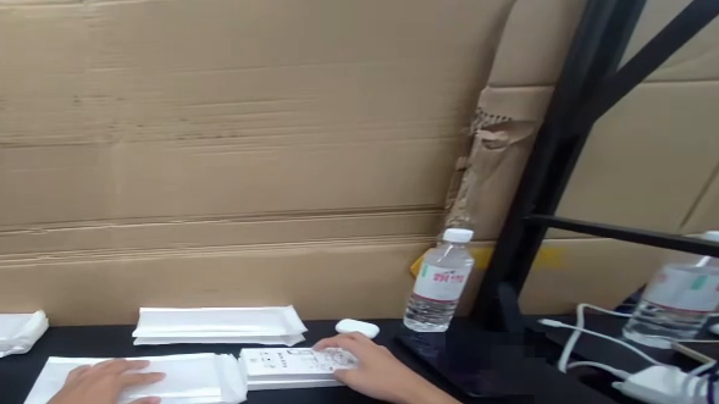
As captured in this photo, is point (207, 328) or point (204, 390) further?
point (207, 328)

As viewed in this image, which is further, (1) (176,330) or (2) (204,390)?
(1) (176,330)

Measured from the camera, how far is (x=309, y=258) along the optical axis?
637 mm

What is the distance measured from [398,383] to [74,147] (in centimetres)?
55.0

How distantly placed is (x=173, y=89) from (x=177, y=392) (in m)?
0.507

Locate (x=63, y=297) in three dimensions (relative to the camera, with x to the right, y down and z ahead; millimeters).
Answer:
(-449, 185, 470)

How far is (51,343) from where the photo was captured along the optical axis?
0.396 m

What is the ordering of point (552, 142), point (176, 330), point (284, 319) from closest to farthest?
point (176, 330)
point (284, 319)
point (552, 142)

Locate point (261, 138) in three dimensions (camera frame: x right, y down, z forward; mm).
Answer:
(-131, -121, 568)

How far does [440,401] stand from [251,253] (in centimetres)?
35.6

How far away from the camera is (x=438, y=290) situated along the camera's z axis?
63.3 centimetres

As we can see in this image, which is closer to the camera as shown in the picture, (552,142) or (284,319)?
(284,319)

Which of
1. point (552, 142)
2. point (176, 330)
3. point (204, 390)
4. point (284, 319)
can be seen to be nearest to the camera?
point (204, 390)

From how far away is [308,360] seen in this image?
45.1cm

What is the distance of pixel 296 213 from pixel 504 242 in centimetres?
32.8

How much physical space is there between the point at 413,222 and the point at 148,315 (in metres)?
0.463

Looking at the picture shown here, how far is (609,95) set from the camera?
2.224 ft

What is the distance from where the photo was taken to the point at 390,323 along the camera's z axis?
0.665m

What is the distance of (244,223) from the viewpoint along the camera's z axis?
58.6 cm

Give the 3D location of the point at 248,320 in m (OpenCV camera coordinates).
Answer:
(-0.144, 0.226, 0.532)

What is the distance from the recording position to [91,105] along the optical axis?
45.8cm

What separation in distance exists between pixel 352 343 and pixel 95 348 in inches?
13.78

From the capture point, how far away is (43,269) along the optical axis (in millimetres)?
458
